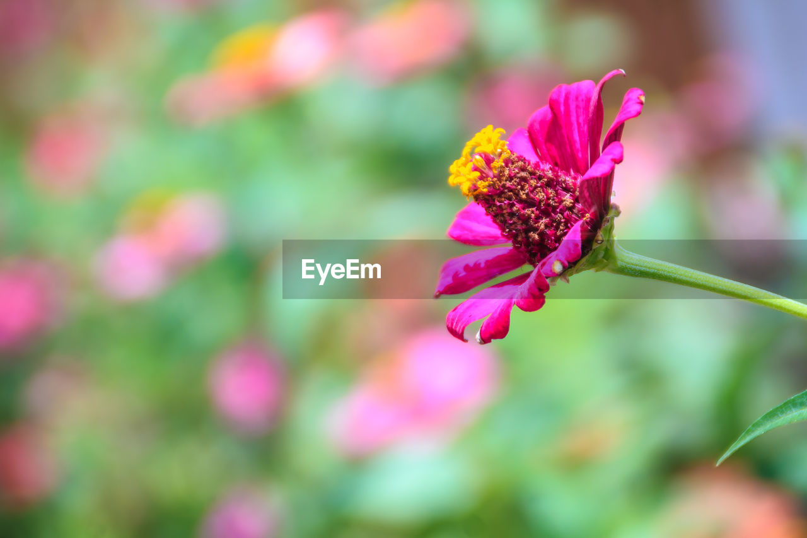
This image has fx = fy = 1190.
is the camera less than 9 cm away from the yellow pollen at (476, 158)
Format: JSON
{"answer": false}
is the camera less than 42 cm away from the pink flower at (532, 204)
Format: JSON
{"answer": true}
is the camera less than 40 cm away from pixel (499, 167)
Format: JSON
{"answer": true}
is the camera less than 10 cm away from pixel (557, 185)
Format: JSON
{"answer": false}
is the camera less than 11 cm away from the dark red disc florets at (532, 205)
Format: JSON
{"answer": false}
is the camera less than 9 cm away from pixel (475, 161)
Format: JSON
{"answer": false}
